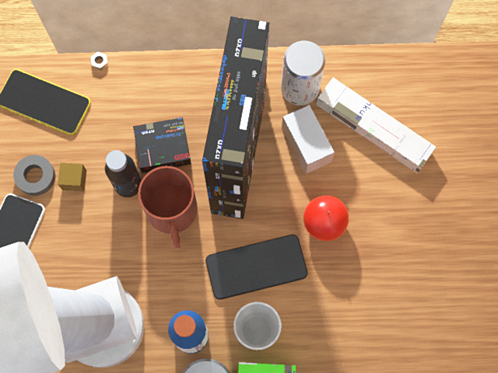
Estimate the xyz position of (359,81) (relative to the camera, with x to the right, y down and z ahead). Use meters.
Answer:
(0.190, -0.181, 1.449)

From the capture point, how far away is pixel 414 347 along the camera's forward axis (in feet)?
4.359

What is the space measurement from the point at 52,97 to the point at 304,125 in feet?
1.412

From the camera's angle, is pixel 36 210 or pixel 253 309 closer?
pixel 253 309

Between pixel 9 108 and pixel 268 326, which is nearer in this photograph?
pixel 268 326

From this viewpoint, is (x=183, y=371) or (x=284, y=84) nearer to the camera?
(x=183, y=371)

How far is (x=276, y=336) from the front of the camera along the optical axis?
125.2 centimetres

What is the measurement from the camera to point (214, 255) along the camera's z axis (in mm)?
1359

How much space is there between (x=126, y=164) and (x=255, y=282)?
0.916 feet

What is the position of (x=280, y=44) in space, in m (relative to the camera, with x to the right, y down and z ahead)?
(0.080, -0.359, 2.135)

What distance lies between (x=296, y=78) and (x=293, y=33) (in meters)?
0.778

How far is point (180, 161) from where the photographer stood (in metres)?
1.381

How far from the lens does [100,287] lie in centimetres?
121.3

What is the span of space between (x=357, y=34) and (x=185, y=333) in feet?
3.728

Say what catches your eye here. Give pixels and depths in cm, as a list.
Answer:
- can (302, 72): 132.1 cm
- block (71, 176): 136.4 cm

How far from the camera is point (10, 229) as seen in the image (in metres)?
1.369

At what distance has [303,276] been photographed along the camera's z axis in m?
1.350

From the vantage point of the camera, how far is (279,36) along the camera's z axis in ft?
6.848
